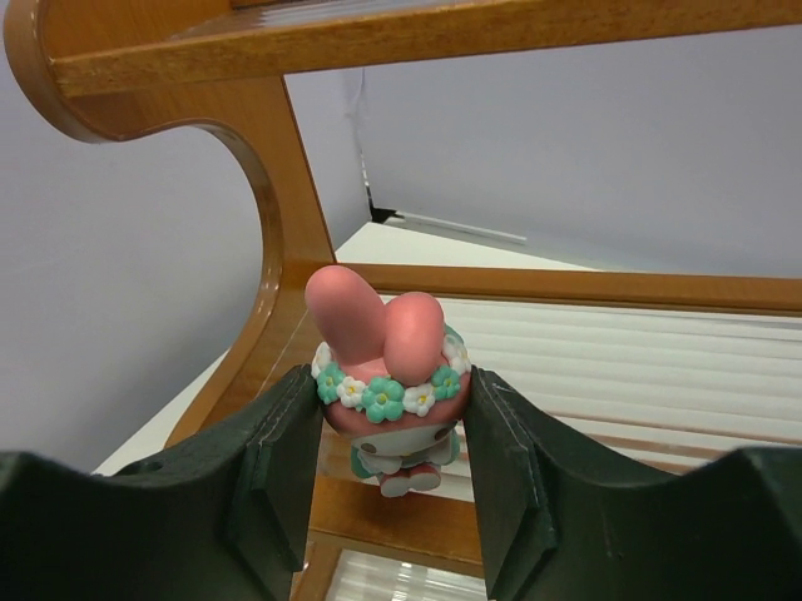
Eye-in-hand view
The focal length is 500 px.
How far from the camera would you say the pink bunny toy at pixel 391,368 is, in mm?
Its depth is about 119 mm.
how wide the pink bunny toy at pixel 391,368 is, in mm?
Around 39 mm, I'd say.
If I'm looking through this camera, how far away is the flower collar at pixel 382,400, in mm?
I'd estimate 118 mm.
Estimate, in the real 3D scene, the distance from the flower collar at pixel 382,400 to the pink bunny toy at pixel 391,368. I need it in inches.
About 0.3 in.
